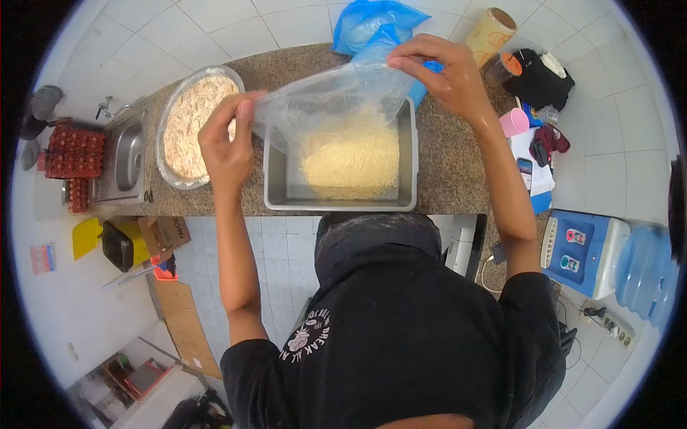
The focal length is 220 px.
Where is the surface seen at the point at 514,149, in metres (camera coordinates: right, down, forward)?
(0.572, -0.209, 0.585)

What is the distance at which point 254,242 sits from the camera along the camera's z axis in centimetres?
156.8

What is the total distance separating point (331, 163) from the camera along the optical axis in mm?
614

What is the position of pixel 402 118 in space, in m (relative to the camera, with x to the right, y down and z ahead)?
(0.159, -0.272, 0.600)

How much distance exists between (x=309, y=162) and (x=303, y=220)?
99.8 cm

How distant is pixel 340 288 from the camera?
30.7 cm

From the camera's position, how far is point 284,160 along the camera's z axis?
63.8 centimetres

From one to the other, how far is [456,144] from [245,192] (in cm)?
70.9

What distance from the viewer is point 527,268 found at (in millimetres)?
252

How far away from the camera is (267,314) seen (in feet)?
5.31

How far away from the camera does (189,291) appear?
1671 millimetres

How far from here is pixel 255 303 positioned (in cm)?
34.3

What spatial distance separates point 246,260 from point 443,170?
600 mm

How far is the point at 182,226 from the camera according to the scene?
60.24 inches

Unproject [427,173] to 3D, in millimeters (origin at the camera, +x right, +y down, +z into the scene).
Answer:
(241, -112, 645)
